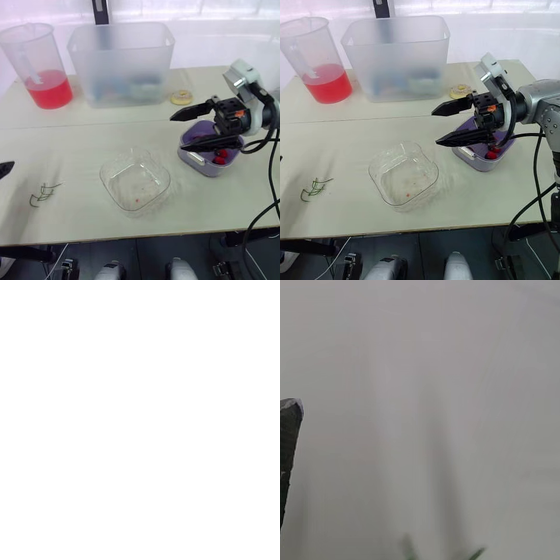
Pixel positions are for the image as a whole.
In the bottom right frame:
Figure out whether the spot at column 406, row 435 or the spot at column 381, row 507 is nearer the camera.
The spot at column 381, row 507
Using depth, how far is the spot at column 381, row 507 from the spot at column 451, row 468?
52 millimeters
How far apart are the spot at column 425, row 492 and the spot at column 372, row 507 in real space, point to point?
32 millimeters
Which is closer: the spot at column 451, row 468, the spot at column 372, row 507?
The spot at column 372, row 507
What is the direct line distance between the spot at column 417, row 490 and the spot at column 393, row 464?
17 millimeters
